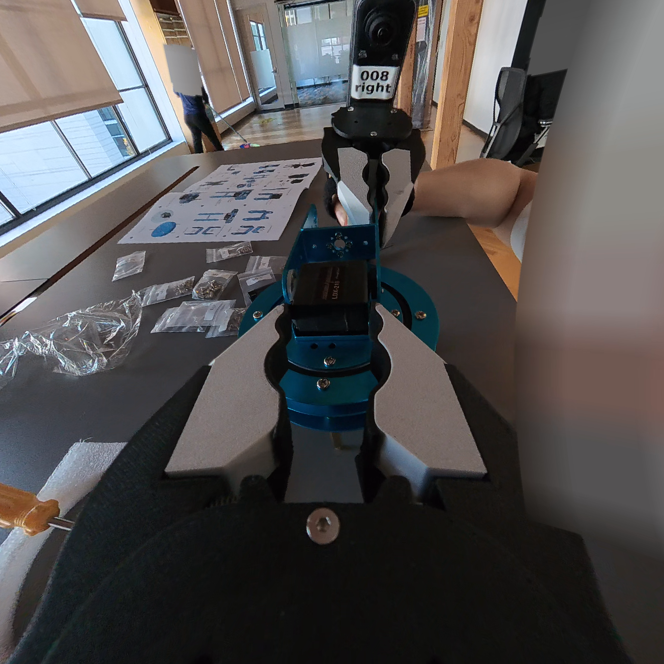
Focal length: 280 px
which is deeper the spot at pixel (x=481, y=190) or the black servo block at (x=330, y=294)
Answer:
spot at pixel (x=481, y=190)
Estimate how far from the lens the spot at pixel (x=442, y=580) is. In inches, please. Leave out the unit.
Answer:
1.7
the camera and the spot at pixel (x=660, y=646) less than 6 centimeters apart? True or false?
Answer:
False.
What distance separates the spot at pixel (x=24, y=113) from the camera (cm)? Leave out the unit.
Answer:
292.8
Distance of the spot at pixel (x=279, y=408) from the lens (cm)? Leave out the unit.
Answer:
7.8
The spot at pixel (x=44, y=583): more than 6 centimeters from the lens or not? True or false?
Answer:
True.
